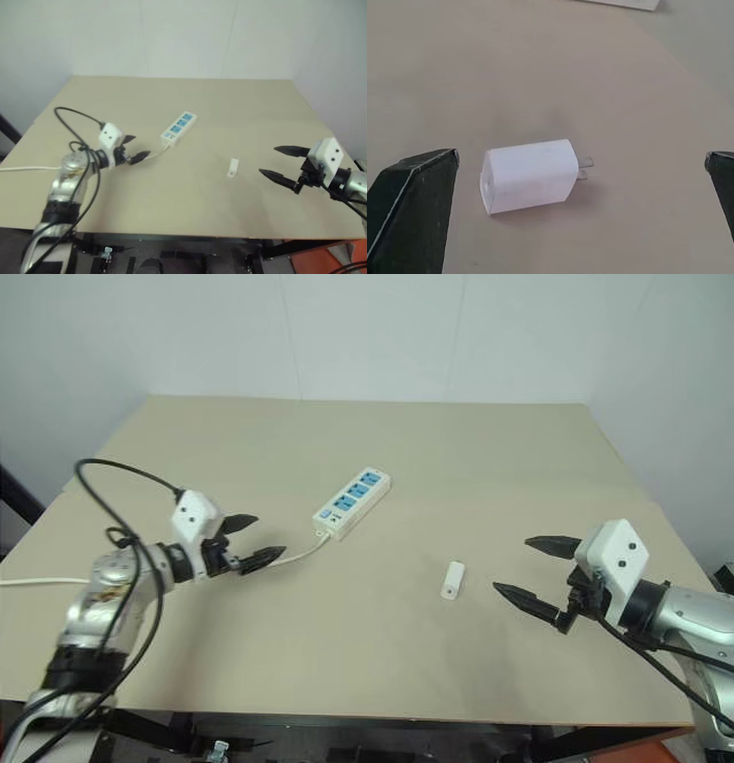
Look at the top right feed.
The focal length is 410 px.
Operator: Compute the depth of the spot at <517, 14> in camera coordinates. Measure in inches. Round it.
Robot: Depth: 14 inches.
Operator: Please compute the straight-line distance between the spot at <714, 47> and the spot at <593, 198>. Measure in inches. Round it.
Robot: Roughly 9 inches in a straight line.
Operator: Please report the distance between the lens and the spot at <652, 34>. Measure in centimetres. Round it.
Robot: 38 centimetres from the camera.
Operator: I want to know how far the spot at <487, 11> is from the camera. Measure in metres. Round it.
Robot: Close to 0.34 metres.
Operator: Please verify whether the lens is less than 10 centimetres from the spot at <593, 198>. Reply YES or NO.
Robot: NO
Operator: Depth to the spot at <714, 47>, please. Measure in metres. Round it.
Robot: It's 0.40 metres away.
